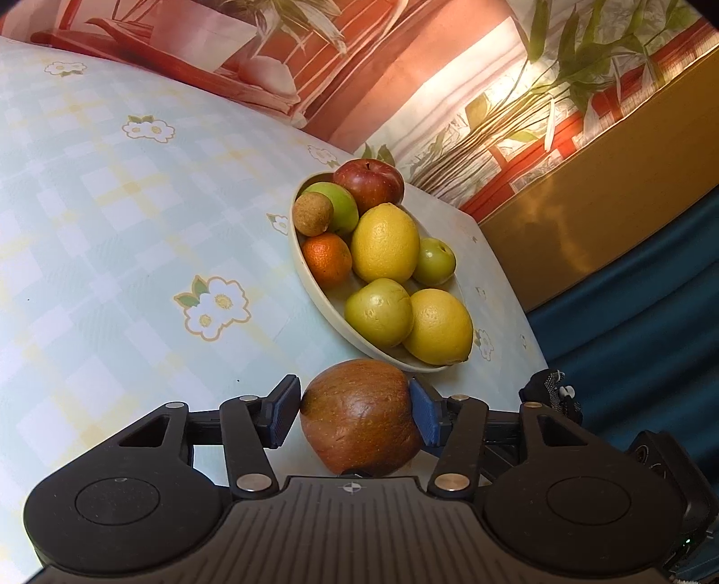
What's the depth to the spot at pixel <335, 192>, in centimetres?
23.3 cm.
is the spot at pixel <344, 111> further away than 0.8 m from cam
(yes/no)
No.
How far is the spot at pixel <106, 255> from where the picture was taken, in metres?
0.144 m.
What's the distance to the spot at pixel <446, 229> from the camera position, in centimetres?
47.9 cm.
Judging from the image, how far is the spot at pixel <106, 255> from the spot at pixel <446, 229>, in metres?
0.440 m.
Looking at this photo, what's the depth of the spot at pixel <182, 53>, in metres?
0.300 m.
